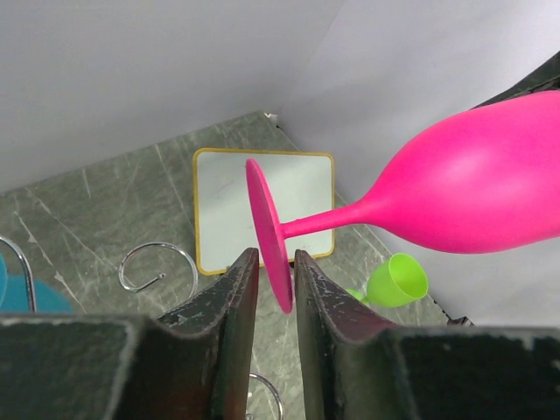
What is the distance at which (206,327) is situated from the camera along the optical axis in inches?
2.65

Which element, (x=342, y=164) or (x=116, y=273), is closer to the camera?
(x=116, y=273)

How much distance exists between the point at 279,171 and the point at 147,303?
32.0cm

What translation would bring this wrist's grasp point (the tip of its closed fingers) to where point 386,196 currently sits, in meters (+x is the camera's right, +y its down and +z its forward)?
(0.051, -0.027, 0.019)

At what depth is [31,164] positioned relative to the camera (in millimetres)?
519

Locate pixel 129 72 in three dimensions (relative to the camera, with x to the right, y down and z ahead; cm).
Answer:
(-22.3, -20.9, 50.7)

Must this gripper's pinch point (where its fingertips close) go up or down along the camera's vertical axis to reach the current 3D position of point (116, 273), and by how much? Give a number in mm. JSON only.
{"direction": "down", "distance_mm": 78}

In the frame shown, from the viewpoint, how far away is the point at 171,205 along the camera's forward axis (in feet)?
2.111

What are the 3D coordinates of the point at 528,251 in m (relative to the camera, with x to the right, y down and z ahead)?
(0.500, 0.079, 0.681)

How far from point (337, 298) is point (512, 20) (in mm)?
675

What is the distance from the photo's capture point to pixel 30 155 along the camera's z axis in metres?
0.506

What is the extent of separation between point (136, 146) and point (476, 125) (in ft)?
2.080

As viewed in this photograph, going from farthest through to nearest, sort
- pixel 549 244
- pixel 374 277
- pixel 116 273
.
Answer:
pixel 549 244, pixel 374 277, pixel 116 273

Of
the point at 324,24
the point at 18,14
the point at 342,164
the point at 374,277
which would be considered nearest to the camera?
the point at 18,14

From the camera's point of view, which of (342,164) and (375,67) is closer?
(375,67)

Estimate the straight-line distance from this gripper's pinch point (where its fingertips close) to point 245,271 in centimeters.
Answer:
3.9

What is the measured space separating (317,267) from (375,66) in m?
0.716

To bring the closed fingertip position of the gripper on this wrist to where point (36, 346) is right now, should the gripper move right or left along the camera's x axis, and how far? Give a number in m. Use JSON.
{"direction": "left", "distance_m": 0.024}

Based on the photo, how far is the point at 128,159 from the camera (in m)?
0.654

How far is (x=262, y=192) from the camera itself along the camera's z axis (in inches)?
5.66

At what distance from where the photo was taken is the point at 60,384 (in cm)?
3.0

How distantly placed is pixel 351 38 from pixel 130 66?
468 mm

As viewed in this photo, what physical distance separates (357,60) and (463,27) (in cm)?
21.2

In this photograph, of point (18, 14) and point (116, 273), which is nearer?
point (18, 14)

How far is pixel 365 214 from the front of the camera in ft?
0.555

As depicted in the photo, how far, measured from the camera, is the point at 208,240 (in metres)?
0.569

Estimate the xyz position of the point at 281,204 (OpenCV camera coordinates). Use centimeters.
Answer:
(0.4, -1.5, 64.8)
